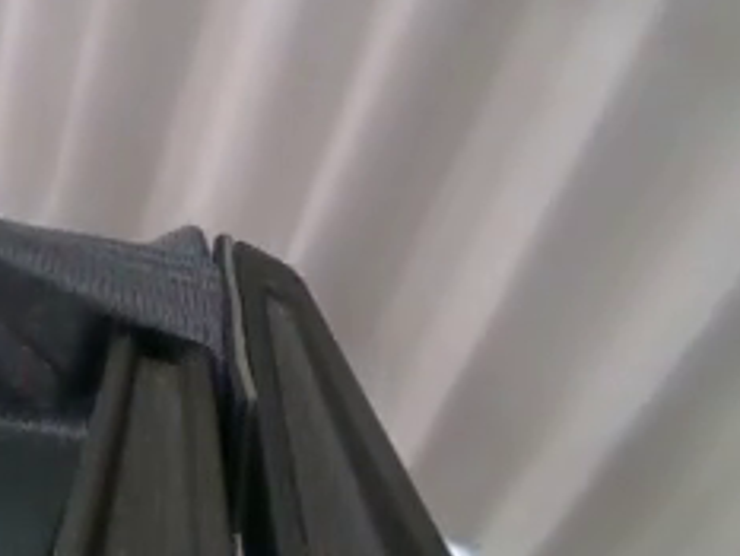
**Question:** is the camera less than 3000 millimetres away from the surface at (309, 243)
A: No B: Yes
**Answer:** B

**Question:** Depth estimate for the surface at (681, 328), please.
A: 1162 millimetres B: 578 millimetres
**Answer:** A

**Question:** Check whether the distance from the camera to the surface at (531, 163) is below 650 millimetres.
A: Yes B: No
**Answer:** B

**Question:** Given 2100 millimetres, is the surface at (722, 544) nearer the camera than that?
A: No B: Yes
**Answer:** B

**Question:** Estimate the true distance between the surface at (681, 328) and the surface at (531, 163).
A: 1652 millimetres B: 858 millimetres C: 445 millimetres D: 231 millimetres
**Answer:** D

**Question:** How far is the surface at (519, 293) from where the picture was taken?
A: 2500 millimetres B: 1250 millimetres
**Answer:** B

